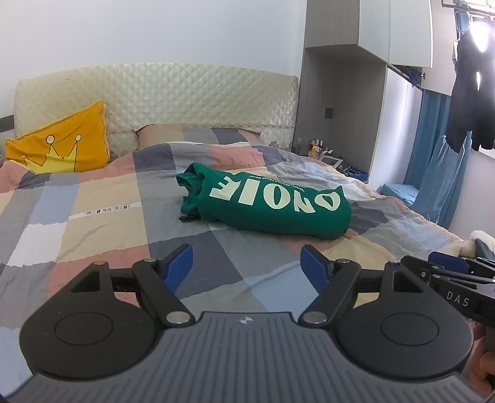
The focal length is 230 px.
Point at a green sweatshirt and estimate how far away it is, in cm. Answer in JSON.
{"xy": [246, 200], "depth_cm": 56.6}
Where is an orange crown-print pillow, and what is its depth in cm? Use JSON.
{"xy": [71, 144], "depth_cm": 83.7}
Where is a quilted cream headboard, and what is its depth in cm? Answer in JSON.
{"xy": [139, 94], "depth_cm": 107.5}
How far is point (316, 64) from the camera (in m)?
1.37
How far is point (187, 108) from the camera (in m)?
1.23
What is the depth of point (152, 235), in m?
0.53
